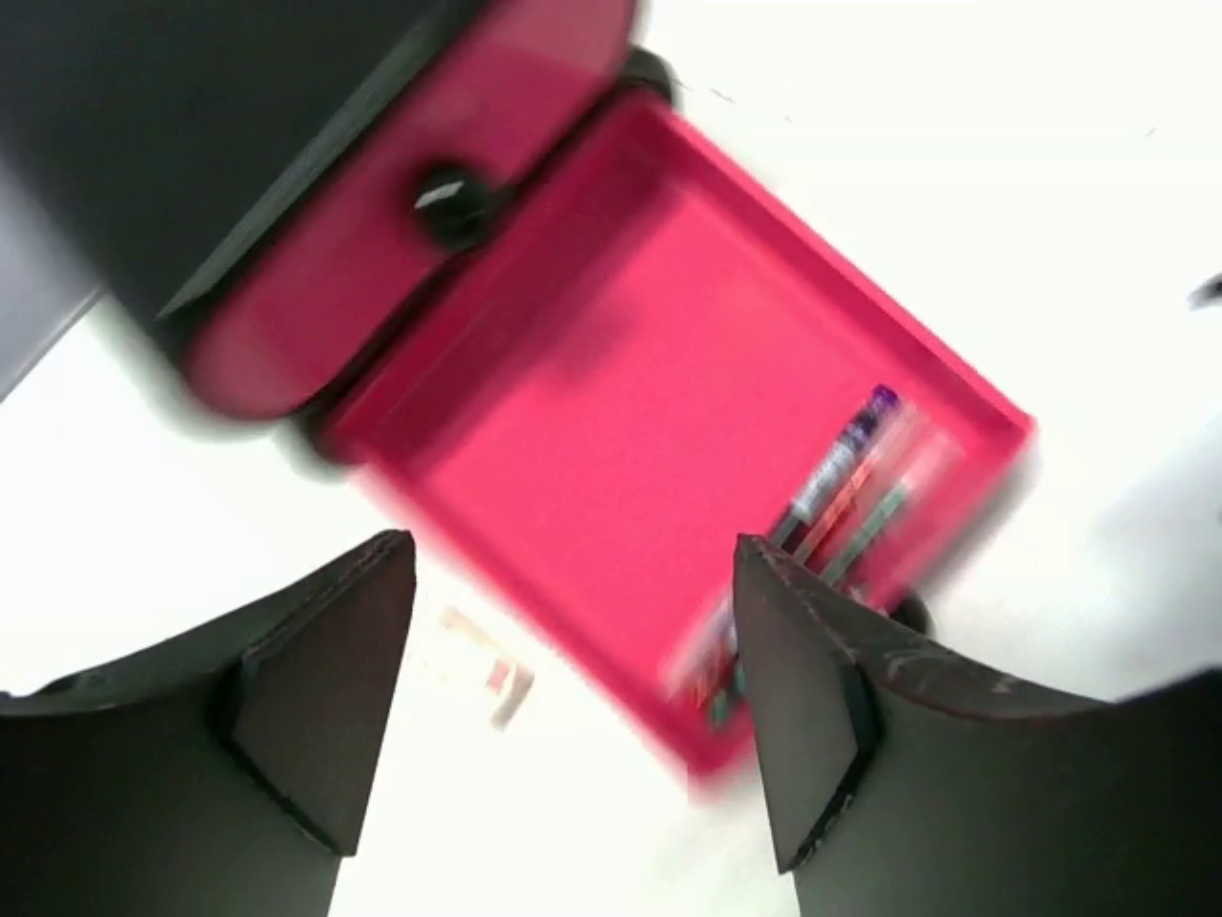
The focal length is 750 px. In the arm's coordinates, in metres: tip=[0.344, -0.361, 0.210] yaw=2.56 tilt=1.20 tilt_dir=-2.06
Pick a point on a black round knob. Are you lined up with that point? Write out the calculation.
Black round knob: pixel (451, 199)
Going straight down, the gripper lands at: (671, 625)
Error right in the picture ≈ -0.046 m
Error up in the picture ≈ 0.112 m
Picture right, in the arm's axes = (cos(yaw), sin(yaw)) = (cos(2.56), sin(2.56)) = (-0.836, 0.549)
Picture up, in the arm's axes = (-sin(yaw), cos(yaw)) = (-0.549, -0.836)
Move = error right * picture right + error up * picture up = -0.046 * (-0.836, 0.549) + 0.112 * (-0.549, -0.836) = (-0.023, -0.119) m
Target = tip + move = (0.344, -0.361) + (-0.023, -0.119) = (0.321, -0.480) m
Distance to move = sqrt((-0.023)^2 + (-0.119)^2) = 0.121 m
Lined up (within 0.02 m)? 0.121 >= 0.02, so no
